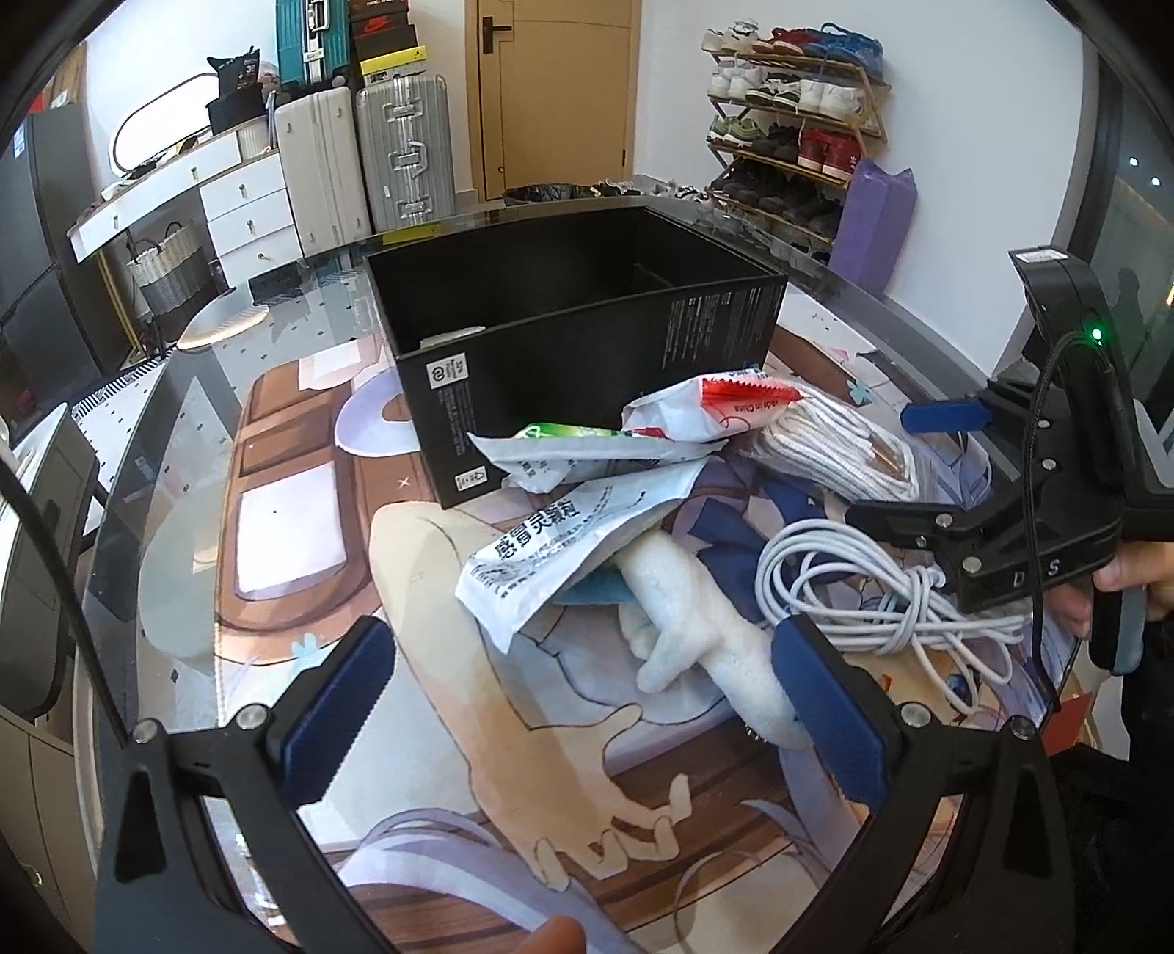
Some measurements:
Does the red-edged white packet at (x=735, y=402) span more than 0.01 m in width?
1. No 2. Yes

2

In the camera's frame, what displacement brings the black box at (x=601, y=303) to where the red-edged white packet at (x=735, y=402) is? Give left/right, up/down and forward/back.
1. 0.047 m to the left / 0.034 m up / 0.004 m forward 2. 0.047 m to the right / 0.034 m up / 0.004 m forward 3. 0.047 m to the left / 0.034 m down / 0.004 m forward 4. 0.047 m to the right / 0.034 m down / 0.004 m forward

4

